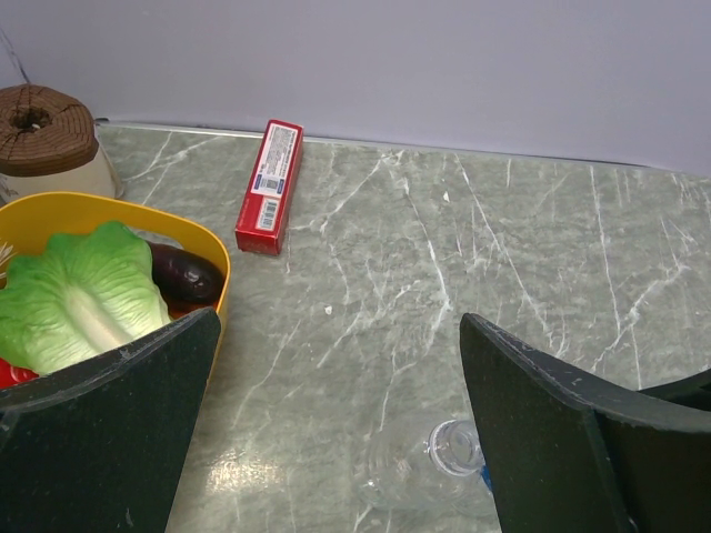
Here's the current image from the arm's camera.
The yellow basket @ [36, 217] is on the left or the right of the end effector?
left
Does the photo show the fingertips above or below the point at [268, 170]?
below
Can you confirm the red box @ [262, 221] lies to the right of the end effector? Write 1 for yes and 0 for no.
0
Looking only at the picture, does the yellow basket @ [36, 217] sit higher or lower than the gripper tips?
higher
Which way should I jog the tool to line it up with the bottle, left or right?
right
